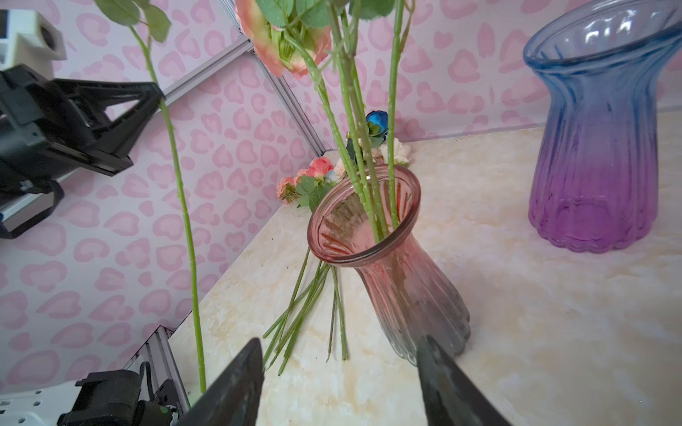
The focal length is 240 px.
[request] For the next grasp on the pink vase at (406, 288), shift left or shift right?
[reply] right
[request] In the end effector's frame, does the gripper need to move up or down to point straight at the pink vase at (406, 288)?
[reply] down
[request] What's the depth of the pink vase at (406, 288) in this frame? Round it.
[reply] 0.21m
